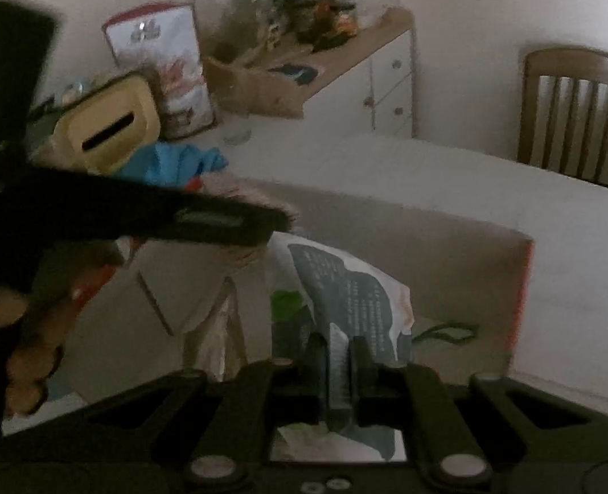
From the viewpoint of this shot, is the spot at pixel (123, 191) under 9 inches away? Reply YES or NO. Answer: YES.
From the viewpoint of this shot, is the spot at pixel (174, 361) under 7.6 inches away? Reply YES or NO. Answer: NO.
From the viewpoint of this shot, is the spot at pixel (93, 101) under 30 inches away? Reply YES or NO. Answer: YES.
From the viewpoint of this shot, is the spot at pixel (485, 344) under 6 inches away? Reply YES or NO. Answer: NO.
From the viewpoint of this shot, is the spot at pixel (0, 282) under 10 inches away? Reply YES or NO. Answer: YES.
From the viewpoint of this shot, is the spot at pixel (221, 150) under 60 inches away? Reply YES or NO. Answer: YES.
